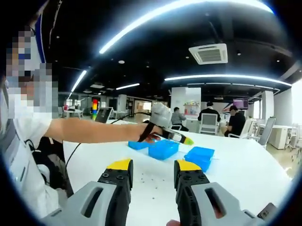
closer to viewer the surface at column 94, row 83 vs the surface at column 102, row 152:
the surface at column 102, row 152
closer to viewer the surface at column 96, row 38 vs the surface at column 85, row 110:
the surface at column 96, row 38
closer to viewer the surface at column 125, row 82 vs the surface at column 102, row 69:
the surface at column 102, row 69
